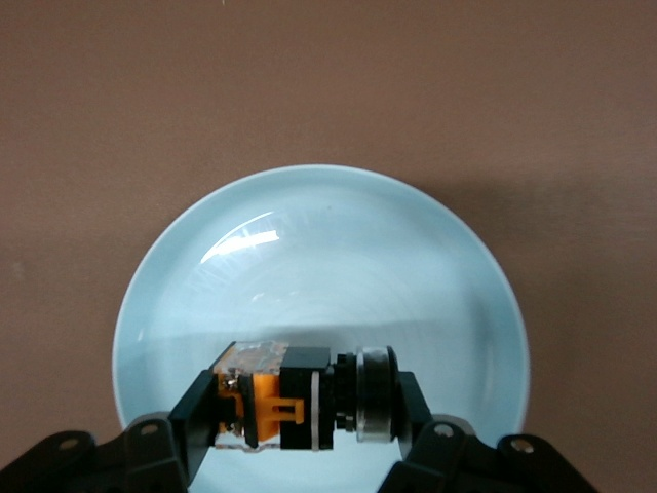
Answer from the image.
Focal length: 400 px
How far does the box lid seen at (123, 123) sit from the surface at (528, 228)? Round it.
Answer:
not visible
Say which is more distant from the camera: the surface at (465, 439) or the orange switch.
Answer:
the orange switch
